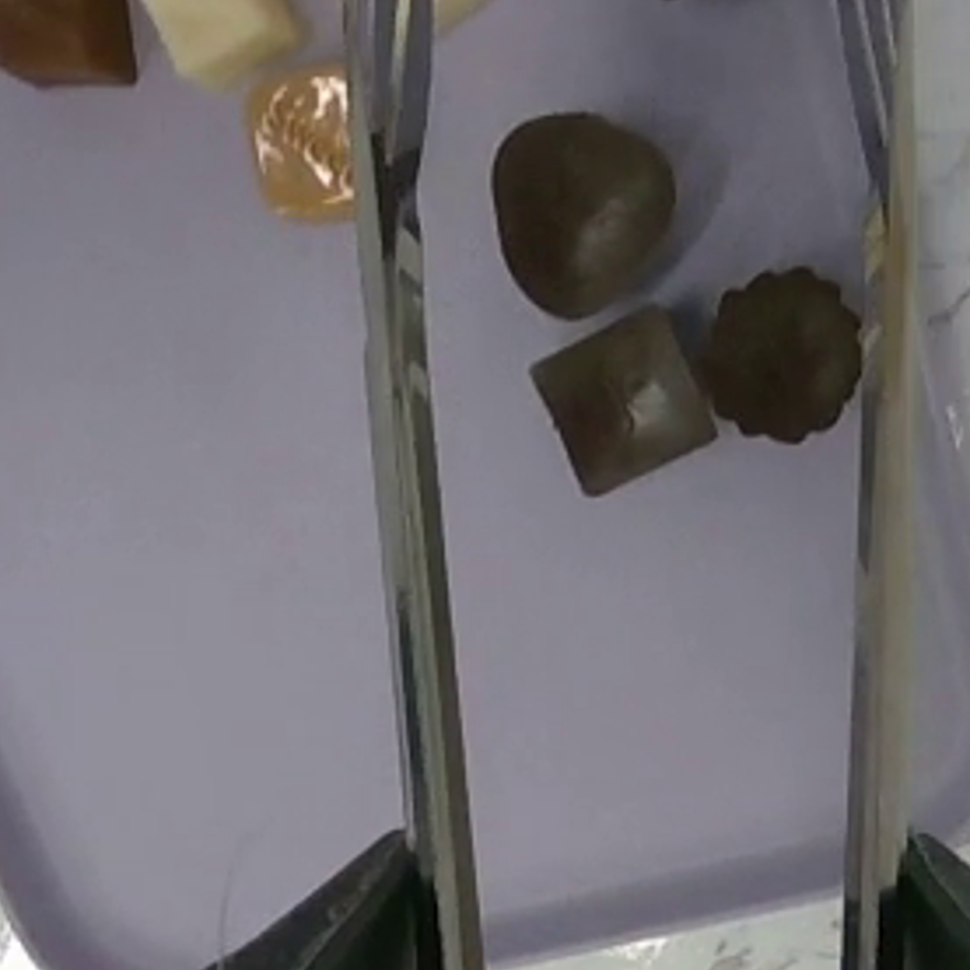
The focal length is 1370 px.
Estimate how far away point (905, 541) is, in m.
0.267
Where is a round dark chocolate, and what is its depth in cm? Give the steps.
Pixel: (583, 190)
Opposite edges: (583, 113), (583, 316)
Span in pixels = 316 - 113 = 203 px
Actual span ≈ 3.4 cm
Distance = focal length * actual span / span in pixels = 1370 * 3.4 / 203 = 22.9 cm
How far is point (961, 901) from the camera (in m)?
0.118
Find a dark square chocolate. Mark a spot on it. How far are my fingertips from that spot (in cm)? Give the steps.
Where the fingertips would meet: pixel (655, 860), depth ≈ 14.9 cm
Dark square chocolate: pixel (621, 393), depth ≈ 24.2 cm
Forward = object depth - fingertip depth = 24.2 - 14.9 = 9.3 cm
Right of the fingertips ≈ -0.7 cm
Down from the fingertips ≈ -6.9 cm
Total distance = sqrt(forward^2 + right^2 + down^2) = sqrt(9.3^2 + (-0.7)^2 + (-6.9)^2) = 11.6 cm
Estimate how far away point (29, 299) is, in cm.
26.6
